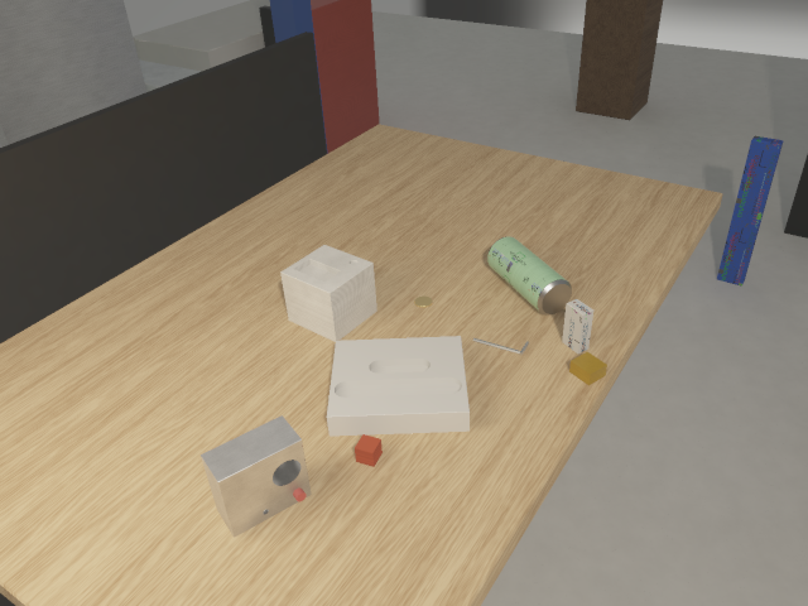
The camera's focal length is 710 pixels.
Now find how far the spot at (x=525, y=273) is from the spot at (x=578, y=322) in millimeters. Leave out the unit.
120
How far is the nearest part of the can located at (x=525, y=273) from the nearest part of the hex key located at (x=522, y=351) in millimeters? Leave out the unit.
55
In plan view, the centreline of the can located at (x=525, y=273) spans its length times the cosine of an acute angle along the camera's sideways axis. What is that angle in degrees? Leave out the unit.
65
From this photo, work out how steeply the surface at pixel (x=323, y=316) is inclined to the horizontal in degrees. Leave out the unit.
90
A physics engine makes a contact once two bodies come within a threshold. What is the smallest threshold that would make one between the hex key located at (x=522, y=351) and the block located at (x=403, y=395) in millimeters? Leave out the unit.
29
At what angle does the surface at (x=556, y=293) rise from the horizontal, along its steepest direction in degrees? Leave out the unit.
89
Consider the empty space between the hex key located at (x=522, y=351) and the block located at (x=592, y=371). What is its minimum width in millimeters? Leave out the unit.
60
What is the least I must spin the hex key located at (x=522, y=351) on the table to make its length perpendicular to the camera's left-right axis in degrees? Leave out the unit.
60
